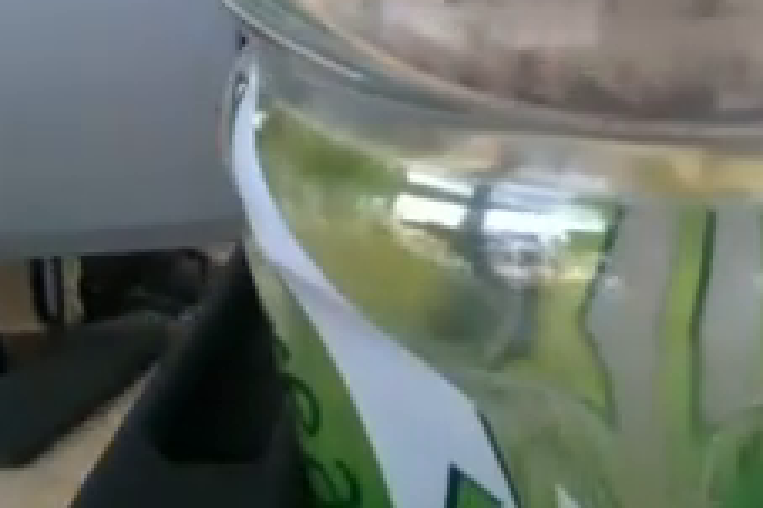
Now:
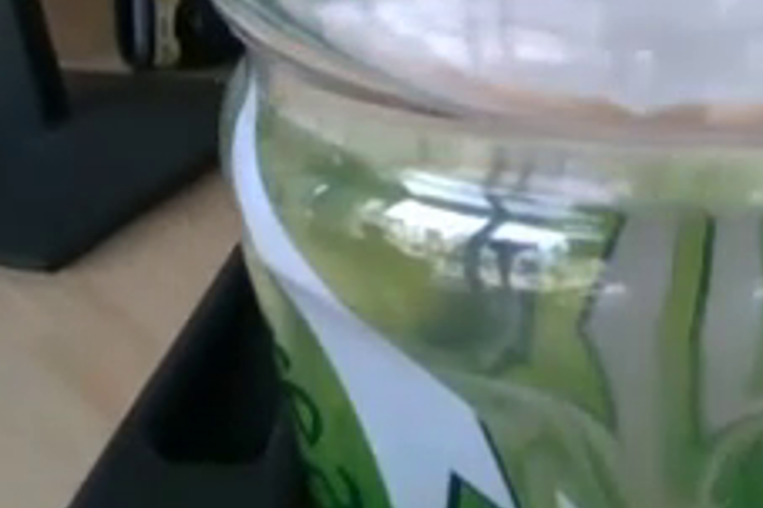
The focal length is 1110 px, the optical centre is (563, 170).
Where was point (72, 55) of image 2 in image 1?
[7, 321]
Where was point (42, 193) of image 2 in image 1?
[0, 419]
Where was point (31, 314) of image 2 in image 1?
[8, 493]
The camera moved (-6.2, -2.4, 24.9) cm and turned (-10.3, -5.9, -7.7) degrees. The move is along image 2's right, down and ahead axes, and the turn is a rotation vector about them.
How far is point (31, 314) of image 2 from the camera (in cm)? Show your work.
Same point in image 1: (8, 493)
Lens distortion: small
Without the rotation = (8, 493) rotated by (10.3, 5.9, 7.7) degrees = (135, 213)
Shift in x = 135 − 31 = 104 px
Pixels from centre = 135 − 563 = -428 px
Depth = (focal length × move right − pixels from centre × move ahead) / shift = (1110 × (-6.2) − (-428) × 24.9) / 104 = (-6882 − (-10657.2)) / 104 = 3775.2 / 104 = 36.3 cm
